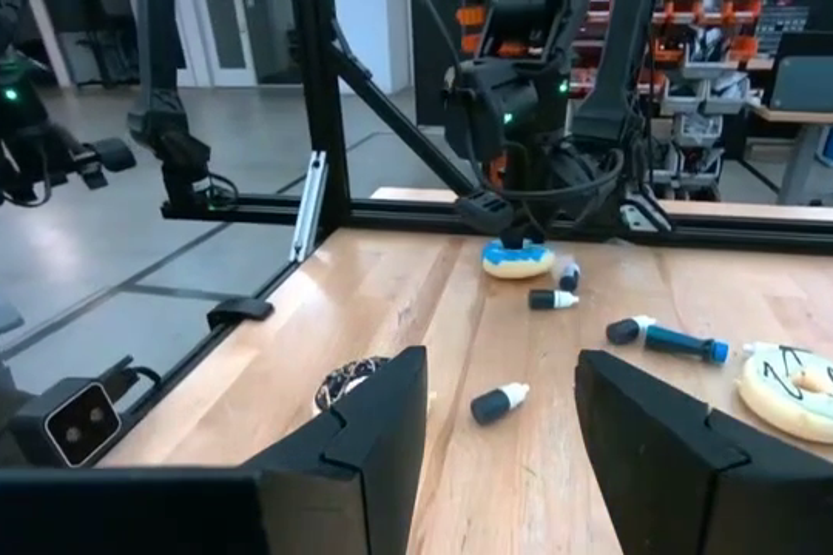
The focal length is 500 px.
1. What left-right and up-down translation of the end effector aligns it with the pale glazed doughnut at (799, 390), leaving depth alone? Report lengths in millimeters.
230 mm to the right; 136 mm down
2. From the fingertips, how far forward (along the gripper axis) is the pale glazed doughnut at (799, 390)? Report lengths in millimeters.
About 198 mm
